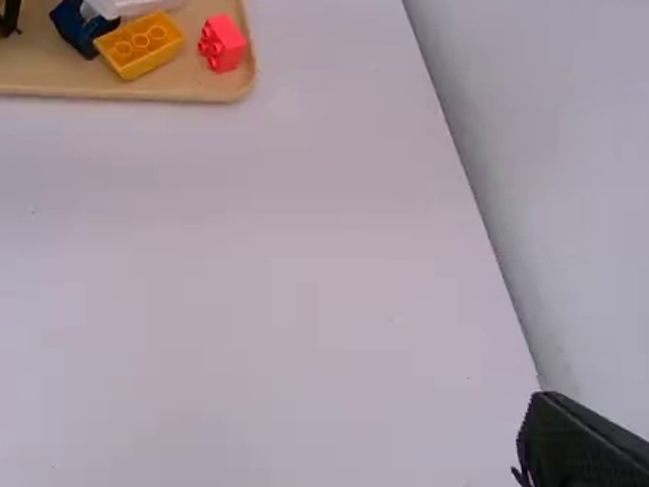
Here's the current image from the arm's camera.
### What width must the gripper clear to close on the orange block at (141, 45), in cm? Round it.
About 4 centimeters.

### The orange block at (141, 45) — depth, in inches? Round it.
About 17 inches.

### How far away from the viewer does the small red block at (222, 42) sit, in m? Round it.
About 0.44 meters.

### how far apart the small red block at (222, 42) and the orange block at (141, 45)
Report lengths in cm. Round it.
About 6 centimeters.

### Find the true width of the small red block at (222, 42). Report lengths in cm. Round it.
About 4 centimeters.

